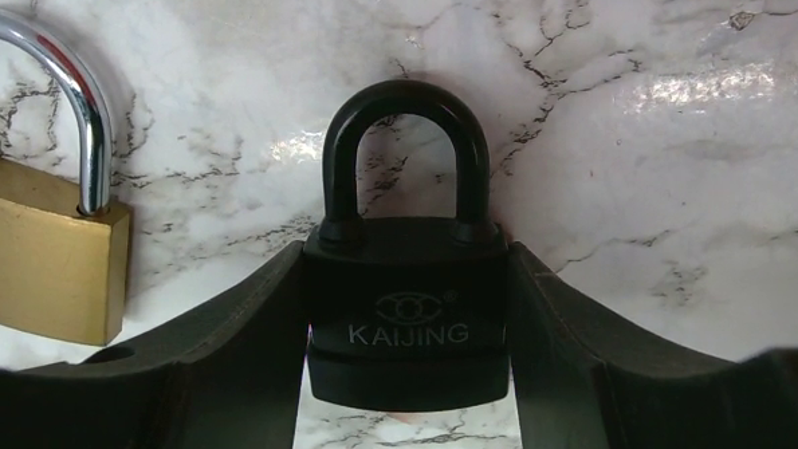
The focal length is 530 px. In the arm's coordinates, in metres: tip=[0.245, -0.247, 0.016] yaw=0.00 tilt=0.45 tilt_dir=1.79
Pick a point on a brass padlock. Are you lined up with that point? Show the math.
Brass padlock: at (63, 233)
Going straight down, the gripper lands at: (410, 253)
Gap right in the picture ≈ -0.101 m
Gap up in the picture ≈ 0.005 m
Picture right, in the arm's axes = (cos(yaw), sin(yaw)) = (cos(0.00), sin(0.00)) = (1.000, 0.000)
Picture up, in the arm's axes = (-sin(yaw), cos(yaw)) = (0.000, 1.000)
Move = gap right · picture right + gap up · picture up = -0.101 · (1.000, 0.000) + 0.005 · (0.000, 1.000) = (-0.101, 0.005) m
New position = tip + move = (0.245, -0.247) + (-0.101, 0.005) = (0.144, -0.242) m
Distance to move = √((-0.101)² + 0.005²) = 0.101 m
Lined up (within 0.02 m)? 0.101 ≥ 0.02, so no
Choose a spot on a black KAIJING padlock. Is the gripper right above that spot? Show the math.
Black KAIJING padlock: at (404, 291)
Going straight down, the gripper lands at: (410, 253)
Gap right in the picture ≈ 0.001 m
Gap up in the picture ≈ 0.002 m
Picture right, in the arm's axes = (cos(yaw), sin(yaw)) = (cos(0.00), sin(0.00)) = (1.000, 0.000)
Picture up, in the arm's axes = (-sin(yaw), cos(yaw)) = (0.000, 1.000)
Move = gap right · picture right + gap up · picture up = 0.001 · (1.000, 0.000) + 0.002 · (0.000, 1.000) = (0.001, 0.002) m
New position = tip + move = (0.245, -0.247) + (0.001, 0.002) = (0.246, -0.245) m
Distance to move = √(0.001² + 0.002²) = 0.002 m
Lined up (within 0.02 m)? 0.002 < 0.02, so yes
